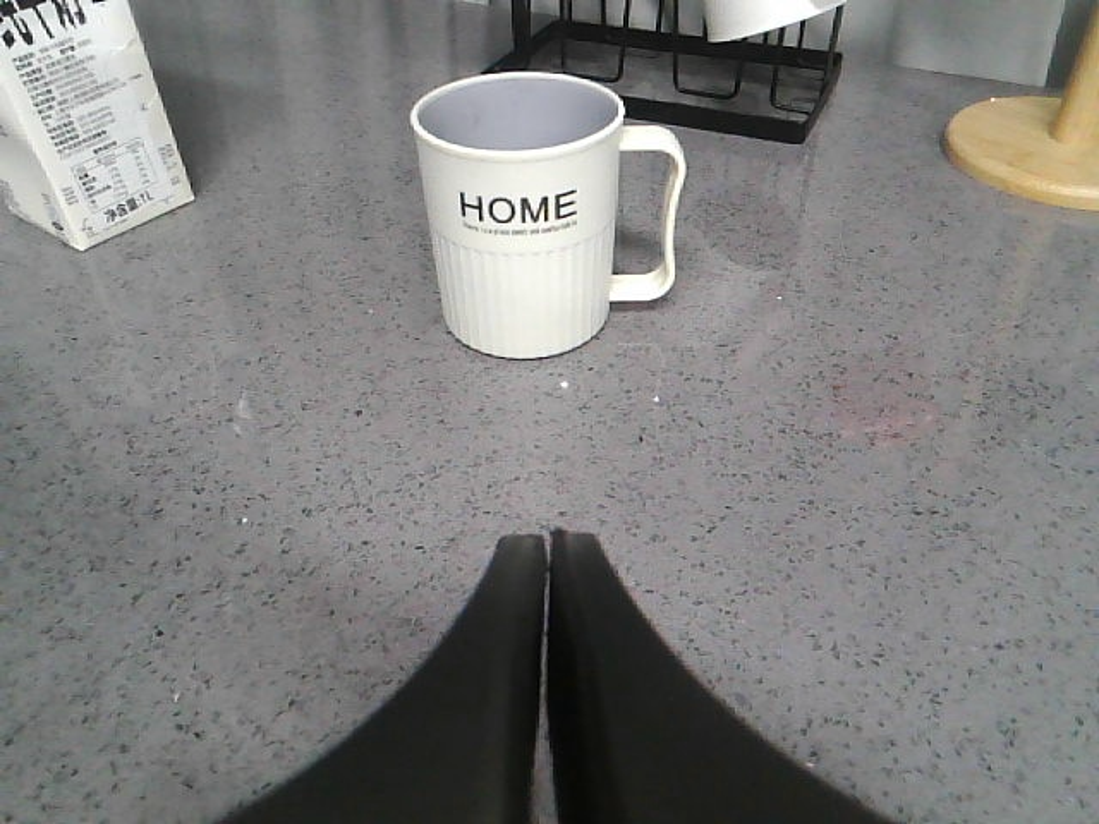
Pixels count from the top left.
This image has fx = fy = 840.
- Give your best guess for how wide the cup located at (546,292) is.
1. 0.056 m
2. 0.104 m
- 2.
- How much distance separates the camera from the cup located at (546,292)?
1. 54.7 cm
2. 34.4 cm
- 2.
